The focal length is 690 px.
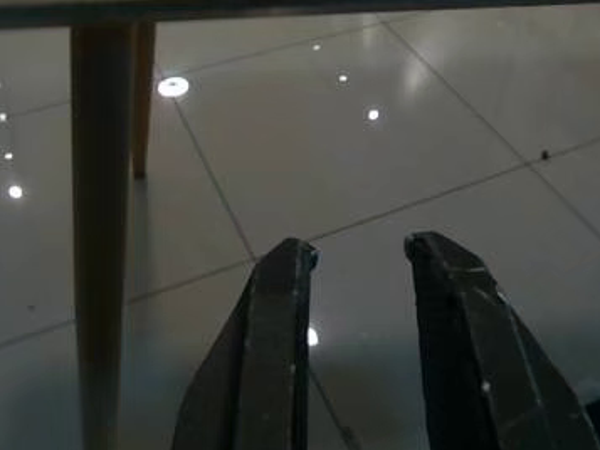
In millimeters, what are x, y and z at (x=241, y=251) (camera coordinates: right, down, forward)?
(-95, 41, 1122)

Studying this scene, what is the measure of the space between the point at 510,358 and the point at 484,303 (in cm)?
1.0

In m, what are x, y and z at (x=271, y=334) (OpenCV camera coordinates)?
(-0.003, 0.013, 0.083)

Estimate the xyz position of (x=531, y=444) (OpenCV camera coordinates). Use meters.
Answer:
(0.023, 0.022, 0.069)

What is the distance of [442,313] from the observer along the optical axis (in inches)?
3.50

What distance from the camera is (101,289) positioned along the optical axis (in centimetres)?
58.2

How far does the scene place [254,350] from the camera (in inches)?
3.16

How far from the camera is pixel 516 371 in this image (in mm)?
76

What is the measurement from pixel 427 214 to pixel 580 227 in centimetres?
26.5

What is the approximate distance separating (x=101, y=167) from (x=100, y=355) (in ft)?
0.71

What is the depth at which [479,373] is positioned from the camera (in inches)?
3.00

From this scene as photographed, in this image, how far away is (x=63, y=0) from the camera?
0.36m

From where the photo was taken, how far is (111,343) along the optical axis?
0.63 metres

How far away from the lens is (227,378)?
7.8 centimetres

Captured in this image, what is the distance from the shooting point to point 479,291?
8.9 cm
